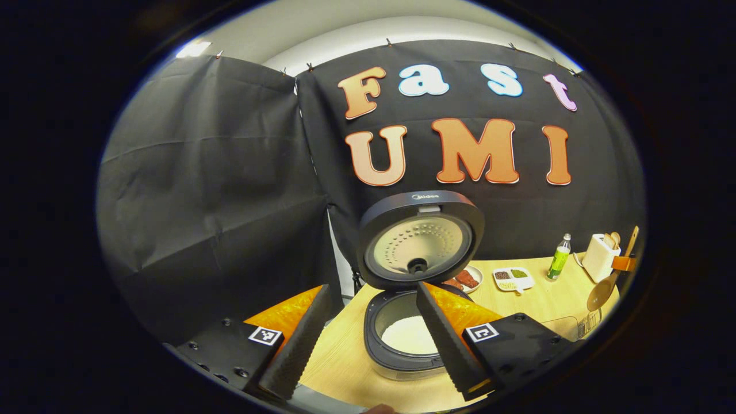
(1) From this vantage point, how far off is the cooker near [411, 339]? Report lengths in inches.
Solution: About 12.8 inches.
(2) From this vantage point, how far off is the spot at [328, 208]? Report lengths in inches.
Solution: About 42.7 inches.
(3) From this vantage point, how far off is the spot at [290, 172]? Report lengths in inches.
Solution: About 33.5 inches.
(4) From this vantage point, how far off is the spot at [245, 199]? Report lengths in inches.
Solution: About 23.8 inches.
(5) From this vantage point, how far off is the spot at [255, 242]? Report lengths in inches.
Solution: About 24.4 inches.
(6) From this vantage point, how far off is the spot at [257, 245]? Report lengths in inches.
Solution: About 24.7 inches.
